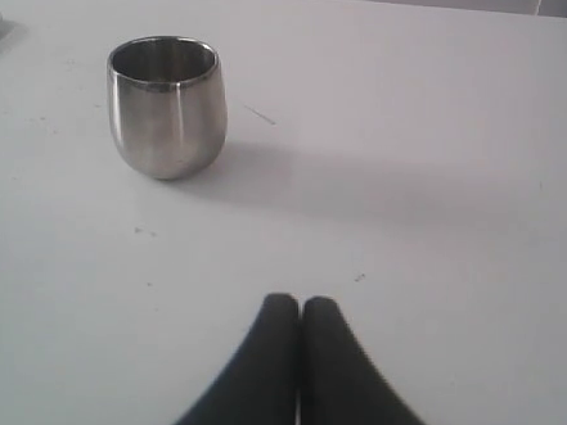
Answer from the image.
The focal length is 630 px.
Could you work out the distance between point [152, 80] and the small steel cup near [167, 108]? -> Roughly 6.0 cm in a straight line.
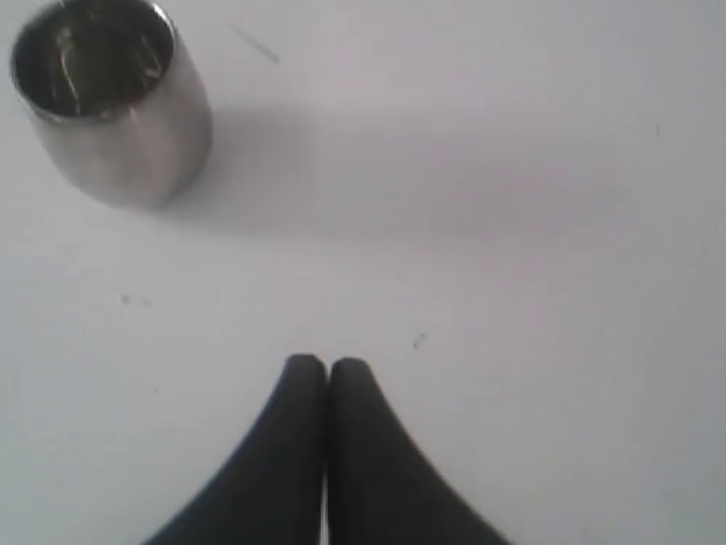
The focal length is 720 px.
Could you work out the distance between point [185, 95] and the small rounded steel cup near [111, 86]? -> Roughly 4.8 cm in a straight line.
